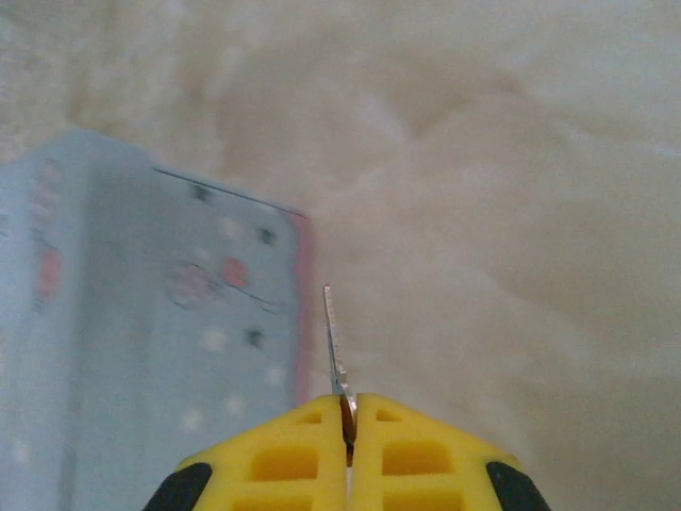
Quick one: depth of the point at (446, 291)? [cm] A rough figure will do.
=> 12 cm
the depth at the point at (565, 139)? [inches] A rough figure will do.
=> 4 in
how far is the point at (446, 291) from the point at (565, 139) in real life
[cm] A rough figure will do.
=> 5 cm
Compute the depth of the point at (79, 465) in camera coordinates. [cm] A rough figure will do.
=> 8 cm
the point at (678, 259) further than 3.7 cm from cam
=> Yes
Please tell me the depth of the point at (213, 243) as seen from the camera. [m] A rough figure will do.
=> 0.11 m
